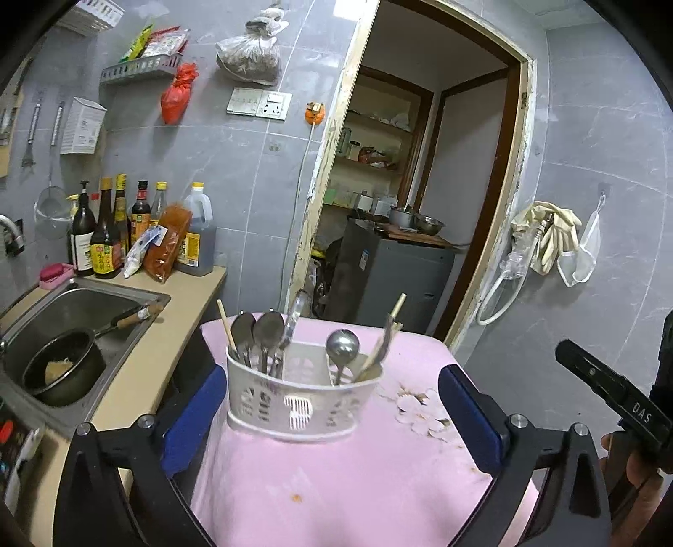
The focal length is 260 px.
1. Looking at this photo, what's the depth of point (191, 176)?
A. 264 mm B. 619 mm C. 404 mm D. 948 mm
B
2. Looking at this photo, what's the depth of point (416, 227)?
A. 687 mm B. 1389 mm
B
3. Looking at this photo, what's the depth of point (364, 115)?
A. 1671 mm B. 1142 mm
A
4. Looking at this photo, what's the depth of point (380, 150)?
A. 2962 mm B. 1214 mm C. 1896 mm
C
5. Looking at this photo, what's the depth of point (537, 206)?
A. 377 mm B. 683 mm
B
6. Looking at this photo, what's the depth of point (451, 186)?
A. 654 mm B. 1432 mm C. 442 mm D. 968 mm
B
